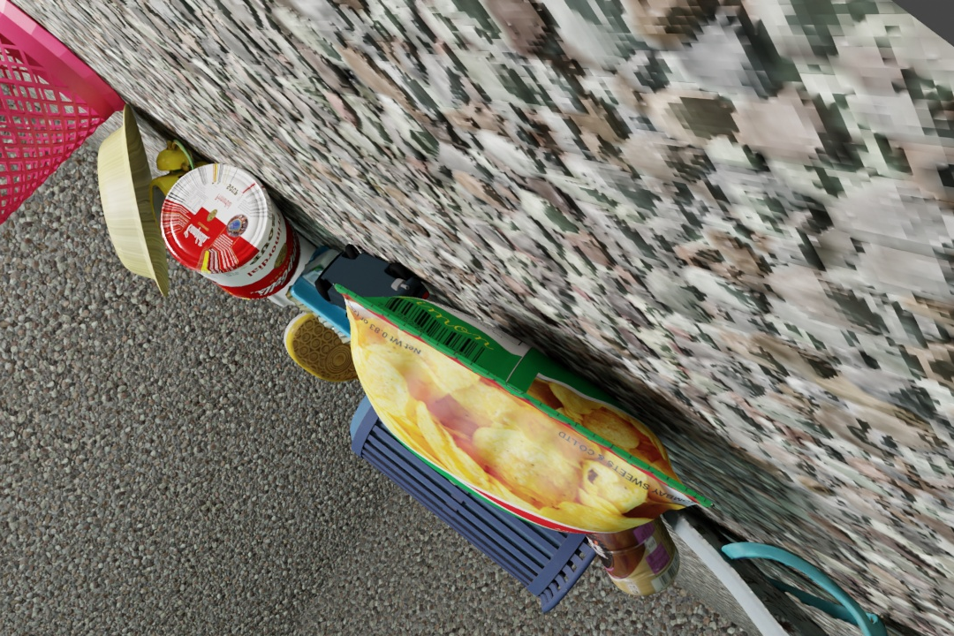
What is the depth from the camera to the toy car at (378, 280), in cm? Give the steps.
Edge pixels: (316, 289), (418, 276)
Actual size parallel to the image plane ≈ 7.2 cm
Apparent size = √((418 − 316)² + (289 − 276)²) = 103 px
Focal length ≈ 810 px
Distance from the camera = focal length × actual size ÷ apparent size = 810 × 7.2 ÷ 103 = 56.6 cm
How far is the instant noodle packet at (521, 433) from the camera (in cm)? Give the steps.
Edge pixels: (336, 285), (706, 506)
Actual size parallel to the image plane ≈ 25.8 cm
Apparent size = √((706 − 336)² + (506 − 285)²) = 431 px
Distance from the camera = focal length × actual size ÷ apparent size = 810 × 25.8 ÷ 431 = 48.5 cm
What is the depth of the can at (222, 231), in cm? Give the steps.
Edge pixels: (169, 190), (297, 268)
Actual size parallel to the image plane ≈ 12.4 cm
Apparent size = √((297 − 169)² + (268 − 190)²) = 150 px
Distance from the camera = focal length × actual size ÷ apparent size = 810 × 12.4 ÷ 150 = 67.0 cm
